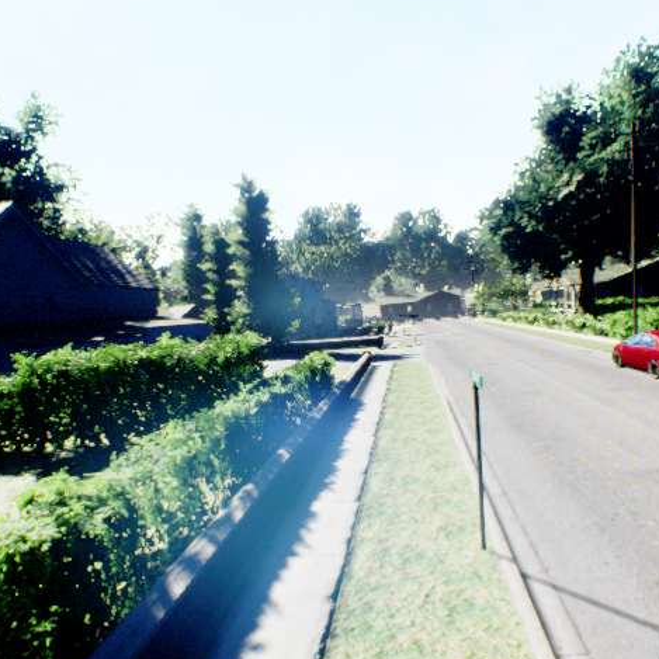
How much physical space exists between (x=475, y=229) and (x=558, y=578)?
179ft

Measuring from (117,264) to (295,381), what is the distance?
112ft

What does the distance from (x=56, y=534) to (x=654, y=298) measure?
68553 millimetres

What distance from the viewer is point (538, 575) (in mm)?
5421

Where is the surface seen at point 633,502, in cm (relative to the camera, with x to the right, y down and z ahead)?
(478, 276, 719)

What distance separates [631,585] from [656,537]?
1.38 meters

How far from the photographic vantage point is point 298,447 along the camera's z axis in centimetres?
899

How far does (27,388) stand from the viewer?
12.0m

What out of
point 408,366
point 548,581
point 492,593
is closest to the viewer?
point 492,593

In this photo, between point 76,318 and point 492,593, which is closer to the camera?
point 492,593

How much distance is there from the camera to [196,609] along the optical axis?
4.47m

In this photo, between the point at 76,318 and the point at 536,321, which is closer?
the point at 76,318

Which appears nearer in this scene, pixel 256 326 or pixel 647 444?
pixel 647 444

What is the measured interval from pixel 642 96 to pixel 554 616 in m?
46.6

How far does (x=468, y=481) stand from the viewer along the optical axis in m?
8.20

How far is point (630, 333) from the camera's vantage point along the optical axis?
2806 cm

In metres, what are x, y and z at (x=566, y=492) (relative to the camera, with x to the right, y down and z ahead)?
(4.04, 2.81, 7.72)

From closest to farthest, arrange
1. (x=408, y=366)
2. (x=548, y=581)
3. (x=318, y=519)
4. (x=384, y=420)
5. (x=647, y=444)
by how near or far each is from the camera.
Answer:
(x=548, y=581) → (x=318, y=519) → (x=647, y=444) → (x=384, y=420) → (x=408, y=366)

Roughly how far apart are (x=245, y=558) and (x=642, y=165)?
4354 centimetres

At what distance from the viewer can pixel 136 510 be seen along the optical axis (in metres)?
4.67

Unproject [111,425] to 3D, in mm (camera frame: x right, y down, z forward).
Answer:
(-5831, 2577, 11566)

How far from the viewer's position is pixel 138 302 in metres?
38.1

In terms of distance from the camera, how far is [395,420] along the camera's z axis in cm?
1304
